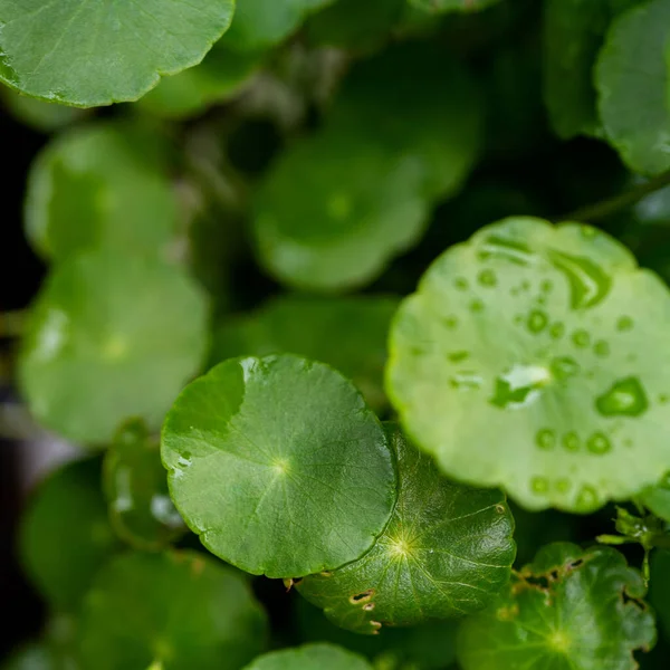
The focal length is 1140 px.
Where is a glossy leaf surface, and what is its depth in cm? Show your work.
Location: (278, 465)
Edge pixels: (180, 398), (376, 534)
Apparent size = √((376 − 180)² + (534 − 398)²) = 239 px
Real size ≈ 3.3 cm
Depth = focal length × real size / apparent size = 1140 × 3.3 / 239 = 15.7 cm
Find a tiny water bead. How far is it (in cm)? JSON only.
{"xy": [623, 399], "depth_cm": 14.8}
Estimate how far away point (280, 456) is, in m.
0.16
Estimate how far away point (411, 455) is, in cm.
16.0
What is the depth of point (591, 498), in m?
0.14
